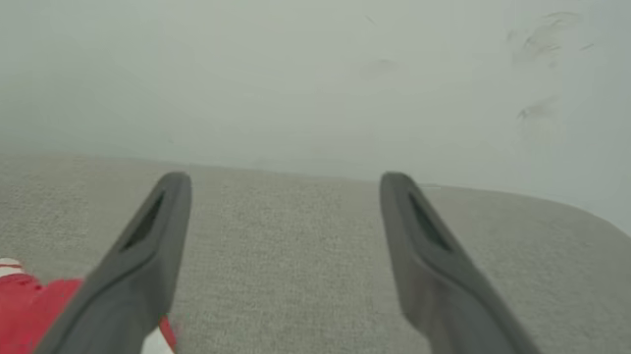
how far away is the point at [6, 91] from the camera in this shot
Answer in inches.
Close to 23.3 in.
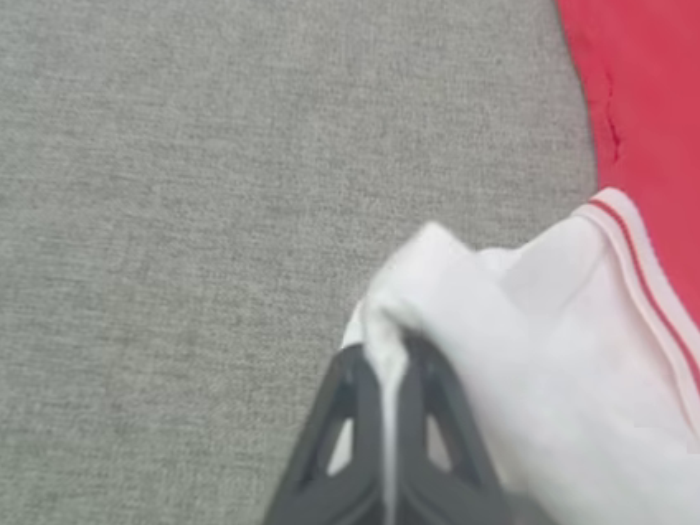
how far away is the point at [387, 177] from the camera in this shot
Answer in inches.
Close to 8.4 in.
